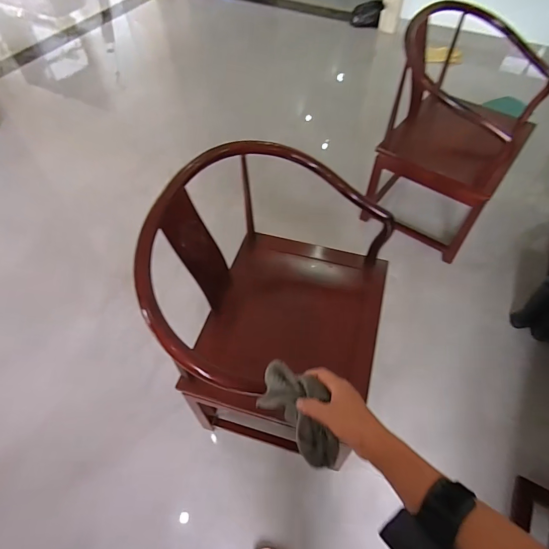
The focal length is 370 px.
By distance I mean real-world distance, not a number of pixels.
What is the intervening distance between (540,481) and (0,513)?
1789 millimetres

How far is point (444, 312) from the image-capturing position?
5.643 ft

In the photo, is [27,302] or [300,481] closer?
[300,481]

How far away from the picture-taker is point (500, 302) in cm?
166.5

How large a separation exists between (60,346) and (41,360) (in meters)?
0.09

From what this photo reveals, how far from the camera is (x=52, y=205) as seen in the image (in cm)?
209.2

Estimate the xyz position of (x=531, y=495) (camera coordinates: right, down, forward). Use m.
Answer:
(0.844, 0.727, 1.202)

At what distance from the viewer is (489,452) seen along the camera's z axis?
1333mm

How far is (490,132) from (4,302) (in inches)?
80.91

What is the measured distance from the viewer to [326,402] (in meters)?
0.48

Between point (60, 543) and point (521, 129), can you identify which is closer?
point (60, 543)

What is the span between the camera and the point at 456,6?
145.3 centimetres

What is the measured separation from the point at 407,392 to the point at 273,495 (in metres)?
0.66

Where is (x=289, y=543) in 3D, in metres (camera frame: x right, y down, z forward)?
(0.050, 0.876, 1.194)

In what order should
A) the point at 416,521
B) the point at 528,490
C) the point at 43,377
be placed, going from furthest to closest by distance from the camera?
1. the point at 43,377
2. the point at 528,490
3. the point at 416,521

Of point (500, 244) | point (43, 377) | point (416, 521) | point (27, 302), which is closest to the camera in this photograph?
point (416, 521)

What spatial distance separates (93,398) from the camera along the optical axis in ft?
4.54

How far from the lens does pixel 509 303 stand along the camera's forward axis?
164.8cm

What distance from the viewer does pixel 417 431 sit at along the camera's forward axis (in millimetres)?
1439

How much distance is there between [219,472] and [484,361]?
1205 millimetres

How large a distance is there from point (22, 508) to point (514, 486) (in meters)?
1.68

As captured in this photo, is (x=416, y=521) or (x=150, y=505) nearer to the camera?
(x=416, y=521)

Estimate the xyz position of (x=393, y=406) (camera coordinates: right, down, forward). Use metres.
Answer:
(0.490, 0.544, 1.510)
